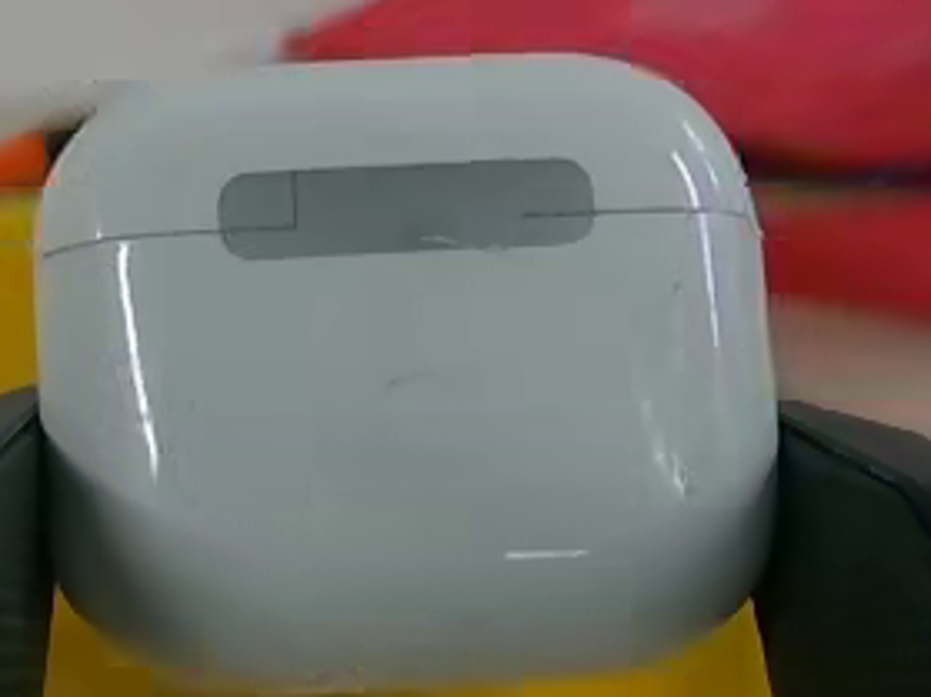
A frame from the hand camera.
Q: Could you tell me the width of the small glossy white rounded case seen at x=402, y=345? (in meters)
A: About 0.050 meters.
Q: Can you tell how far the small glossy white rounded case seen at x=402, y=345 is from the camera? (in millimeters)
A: About 90 millimeters.
